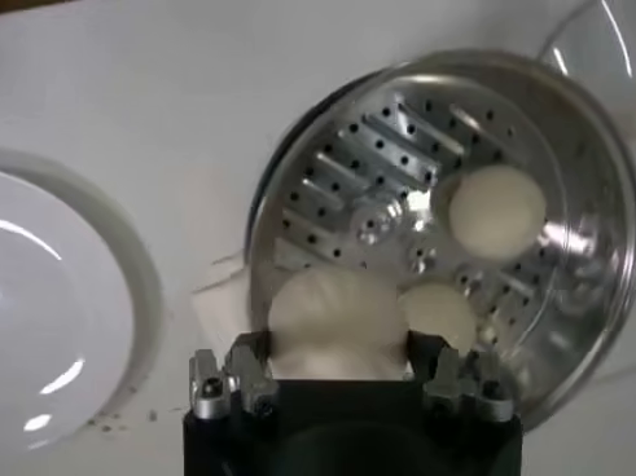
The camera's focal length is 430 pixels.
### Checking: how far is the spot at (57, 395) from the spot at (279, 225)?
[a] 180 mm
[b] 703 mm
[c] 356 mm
c

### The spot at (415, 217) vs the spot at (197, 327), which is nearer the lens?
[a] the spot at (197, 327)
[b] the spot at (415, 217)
b

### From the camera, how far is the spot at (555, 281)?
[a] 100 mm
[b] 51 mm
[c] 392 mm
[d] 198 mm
c

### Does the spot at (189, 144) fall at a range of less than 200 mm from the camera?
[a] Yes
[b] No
b

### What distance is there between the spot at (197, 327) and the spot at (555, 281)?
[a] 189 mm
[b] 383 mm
b

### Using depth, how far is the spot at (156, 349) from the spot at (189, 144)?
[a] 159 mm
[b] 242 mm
b

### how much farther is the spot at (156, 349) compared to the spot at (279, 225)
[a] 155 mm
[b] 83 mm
a

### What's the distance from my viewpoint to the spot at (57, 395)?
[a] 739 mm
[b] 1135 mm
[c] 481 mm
c

